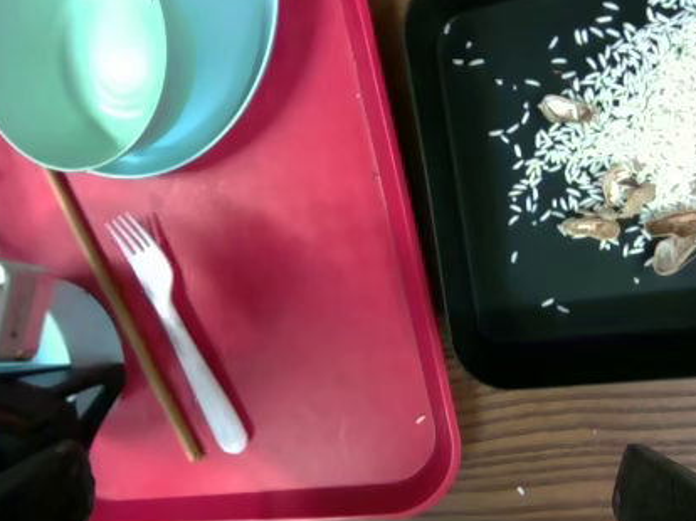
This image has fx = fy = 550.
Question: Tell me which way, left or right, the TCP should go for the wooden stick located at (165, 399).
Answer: left

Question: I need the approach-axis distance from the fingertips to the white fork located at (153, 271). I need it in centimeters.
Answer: 23

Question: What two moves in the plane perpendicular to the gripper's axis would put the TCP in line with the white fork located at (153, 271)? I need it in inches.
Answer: left by 5, down by 3

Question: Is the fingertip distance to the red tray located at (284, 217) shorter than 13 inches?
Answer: Yes.

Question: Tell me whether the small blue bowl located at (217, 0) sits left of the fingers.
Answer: Yes.

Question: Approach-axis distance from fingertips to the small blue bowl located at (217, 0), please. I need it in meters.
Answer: 0.24

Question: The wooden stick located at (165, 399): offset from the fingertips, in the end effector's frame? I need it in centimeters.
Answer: left by 12, down by 15, forward by 21

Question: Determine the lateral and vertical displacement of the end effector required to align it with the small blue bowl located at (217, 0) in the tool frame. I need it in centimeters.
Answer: left by 7, up by 8

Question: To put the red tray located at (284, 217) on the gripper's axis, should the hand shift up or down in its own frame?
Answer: down

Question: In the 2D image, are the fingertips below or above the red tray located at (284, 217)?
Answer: Below.

